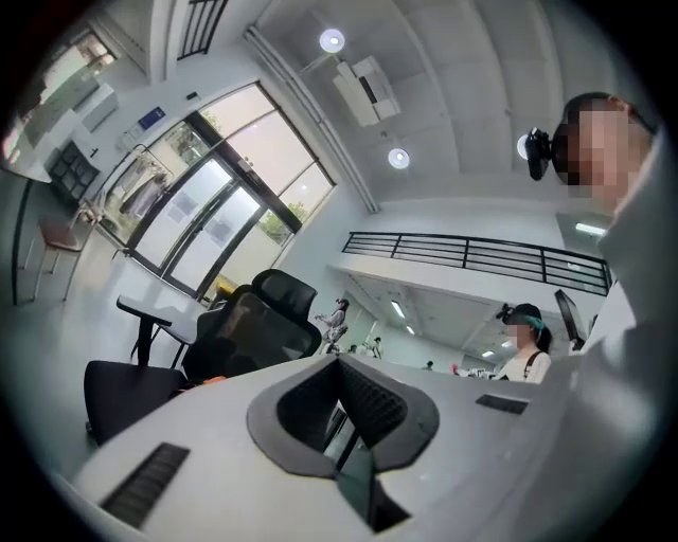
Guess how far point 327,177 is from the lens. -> 410.2 centimeters
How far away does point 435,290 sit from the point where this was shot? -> 252.0 centimeters
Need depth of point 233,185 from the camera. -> 255.3 centimeters
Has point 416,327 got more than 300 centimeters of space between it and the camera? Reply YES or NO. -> YES
